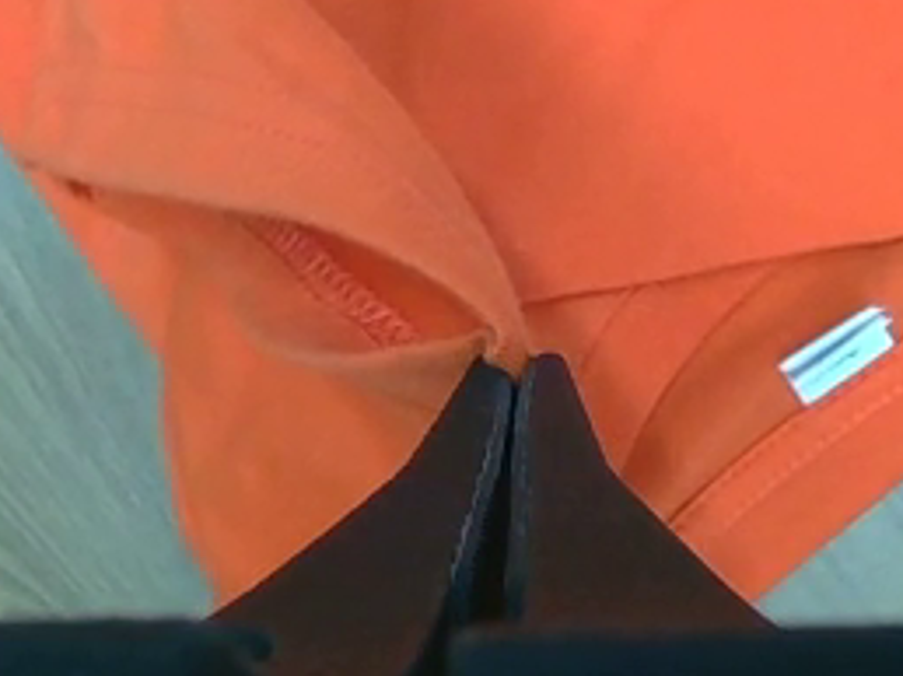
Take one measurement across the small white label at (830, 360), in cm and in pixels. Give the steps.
Actual size: about 2.7 cm
Endpoints: (793, 385), (889, 321)
Apparent size = sqrt((889 - 793)^2 + (385 - 321)^2) = 115 px
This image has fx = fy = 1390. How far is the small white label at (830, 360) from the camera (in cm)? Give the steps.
Distance = focal length * actual size / apparent size = 1390 * 2.7 / 115 = 32.6 cm
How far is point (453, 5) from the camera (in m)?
0.309
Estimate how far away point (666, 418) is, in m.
0.319
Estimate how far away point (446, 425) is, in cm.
12.4
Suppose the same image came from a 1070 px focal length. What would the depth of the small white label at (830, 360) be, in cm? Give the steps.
Distance = focal length * actual size / apparent size = 1070 * 2.7 / 115 = 25.1 cm
